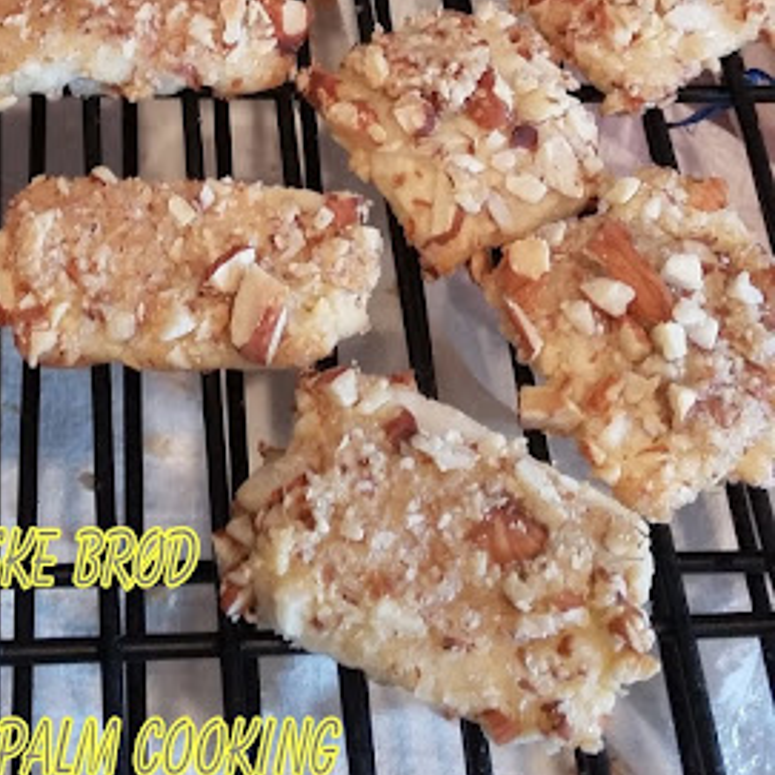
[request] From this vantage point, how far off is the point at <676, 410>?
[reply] Close to 30.1 centimetres.
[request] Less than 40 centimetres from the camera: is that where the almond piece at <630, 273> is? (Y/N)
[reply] Y.
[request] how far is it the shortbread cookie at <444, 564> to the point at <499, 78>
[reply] roughly 7.5 centimetres
